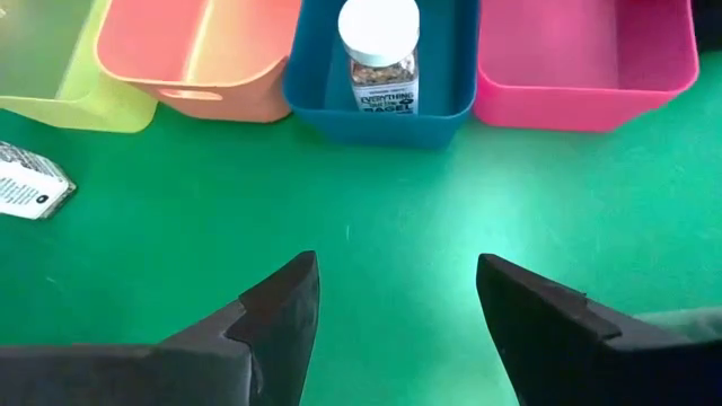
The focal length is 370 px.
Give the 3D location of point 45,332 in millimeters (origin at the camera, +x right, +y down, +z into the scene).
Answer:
(-259, 103, 295)

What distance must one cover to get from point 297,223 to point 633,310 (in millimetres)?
249

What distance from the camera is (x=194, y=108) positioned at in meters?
0.292

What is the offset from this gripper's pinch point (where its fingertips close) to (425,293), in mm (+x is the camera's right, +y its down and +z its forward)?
(35, 46, 159)

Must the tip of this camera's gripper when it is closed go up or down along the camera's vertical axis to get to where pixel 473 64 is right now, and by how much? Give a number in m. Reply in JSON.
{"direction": "up", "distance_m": 0.110}

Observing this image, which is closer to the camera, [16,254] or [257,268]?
[257,268]

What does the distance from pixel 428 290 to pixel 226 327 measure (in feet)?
0.726

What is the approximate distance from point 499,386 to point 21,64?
47.8 centimetres

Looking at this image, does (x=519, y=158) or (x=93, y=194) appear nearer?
(x=519, y=158)

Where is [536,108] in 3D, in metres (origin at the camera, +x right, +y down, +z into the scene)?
(0.120, -0.067, 0.254)

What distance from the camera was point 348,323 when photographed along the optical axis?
269 millimetres

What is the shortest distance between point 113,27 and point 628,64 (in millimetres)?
390

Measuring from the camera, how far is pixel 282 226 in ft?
0.965

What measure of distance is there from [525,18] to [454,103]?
0.106m

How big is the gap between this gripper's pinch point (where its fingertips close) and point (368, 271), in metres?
0.171

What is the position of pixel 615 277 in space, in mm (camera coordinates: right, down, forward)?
(177, 51, 256)

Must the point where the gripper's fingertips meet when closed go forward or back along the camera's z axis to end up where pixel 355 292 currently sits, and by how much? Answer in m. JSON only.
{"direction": "forward", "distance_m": 0.165}

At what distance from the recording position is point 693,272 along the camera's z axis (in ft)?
0.822

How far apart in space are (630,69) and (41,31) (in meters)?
0.511

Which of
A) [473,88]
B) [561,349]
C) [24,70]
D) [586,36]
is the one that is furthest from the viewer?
[24,70]

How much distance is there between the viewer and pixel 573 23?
307mm

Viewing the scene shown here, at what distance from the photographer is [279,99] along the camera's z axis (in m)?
0.278

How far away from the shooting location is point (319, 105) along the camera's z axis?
1.015 ft

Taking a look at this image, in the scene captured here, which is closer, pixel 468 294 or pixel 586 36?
pixel 468 294

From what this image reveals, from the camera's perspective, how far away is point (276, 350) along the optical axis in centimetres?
6.9

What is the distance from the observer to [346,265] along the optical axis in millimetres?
280

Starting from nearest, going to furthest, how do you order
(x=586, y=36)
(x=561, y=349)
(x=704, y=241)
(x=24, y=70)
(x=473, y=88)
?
1. (x=561, y=349)
2. (x=473, y=88)
3. (x=704, y=241)
4. (x=586, y=36)
5. (x=24, y=70)
